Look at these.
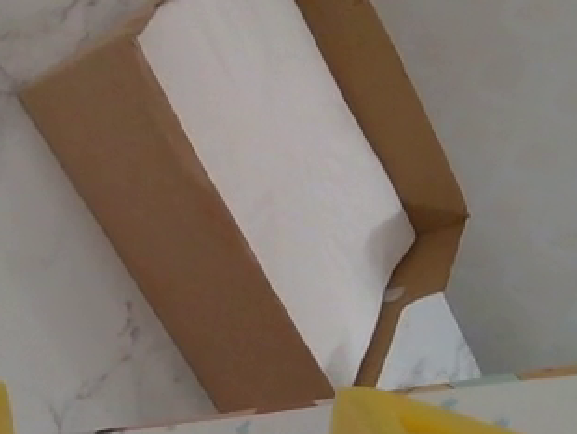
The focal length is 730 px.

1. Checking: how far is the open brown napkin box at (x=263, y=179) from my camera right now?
Estimated at 34.1 cm.
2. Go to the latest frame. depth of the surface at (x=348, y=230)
Somewhere near 40.3 cm.
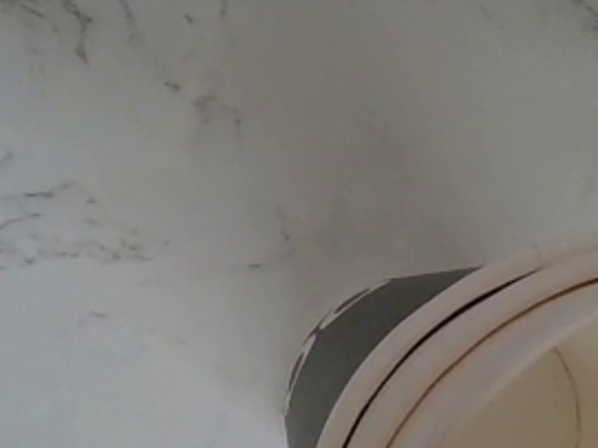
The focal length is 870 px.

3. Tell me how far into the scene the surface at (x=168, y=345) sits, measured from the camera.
I'd say 21.3 cm.
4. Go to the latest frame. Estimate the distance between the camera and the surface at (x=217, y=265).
Maybe 21.5 cm.
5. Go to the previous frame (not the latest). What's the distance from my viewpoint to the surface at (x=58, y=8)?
It's roughly 27.6 cm from the lens.
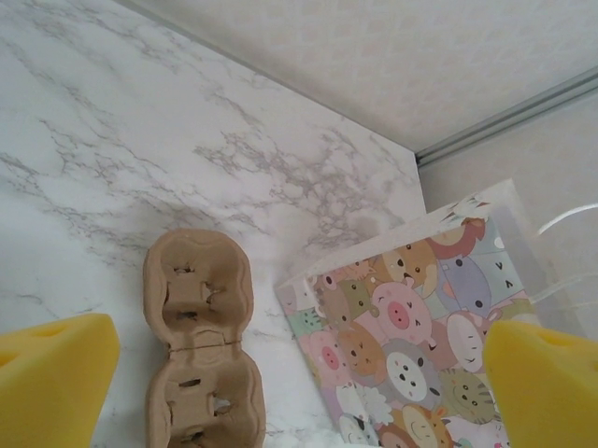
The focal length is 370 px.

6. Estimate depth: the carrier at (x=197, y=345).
Maybe 31.7 cm.
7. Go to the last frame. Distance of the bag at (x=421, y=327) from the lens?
33.1 cm from the camera.
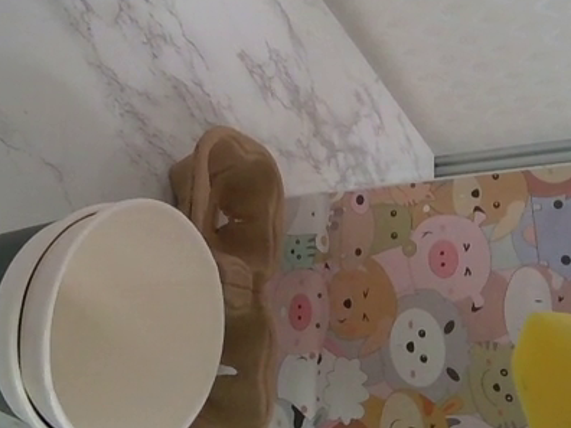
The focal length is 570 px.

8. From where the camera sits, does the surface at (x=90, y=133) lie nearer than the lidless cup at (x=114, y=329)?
no
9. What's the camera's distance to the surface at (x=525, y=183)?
The surface at (x=525, y=183) sits about 39.7 cm away.
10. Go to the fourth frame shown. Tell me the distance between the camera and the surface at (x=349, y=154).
About 68.0 cm.
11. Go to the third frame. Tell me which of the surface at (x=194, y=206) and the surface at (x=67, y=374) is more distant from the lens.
The surface at (x=194, y=206), it's more distant.
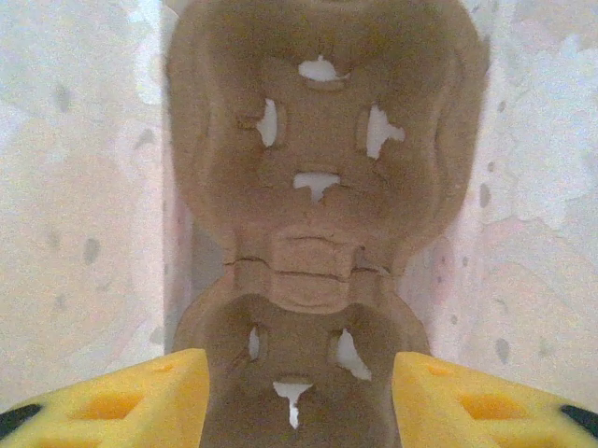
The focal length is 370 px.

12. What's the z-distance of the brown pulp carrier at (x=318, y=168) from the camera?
That's 17.0 cm.
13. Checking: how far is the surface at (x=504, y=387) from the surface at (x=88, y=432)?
About 7.4 cm, straight-line.
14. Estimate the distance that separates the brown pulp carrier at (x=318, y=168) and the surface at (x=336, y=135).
roughly 1.7 cm
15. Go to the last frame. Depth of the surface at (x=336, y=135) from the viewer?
Around 16.7 cm.
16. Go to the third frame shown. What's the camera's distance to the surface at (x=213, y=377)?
Maybe 35.8 cm.
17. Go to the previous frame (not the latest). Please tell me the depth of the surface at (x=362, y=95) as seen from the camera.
About 72.8 cm from the camera.
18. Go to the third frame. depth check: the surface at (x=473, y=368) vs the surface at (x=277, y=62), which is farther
Farther: the surface at (x=277, y=62)
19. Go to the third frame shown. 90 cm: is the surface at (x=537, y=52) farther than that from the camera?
no
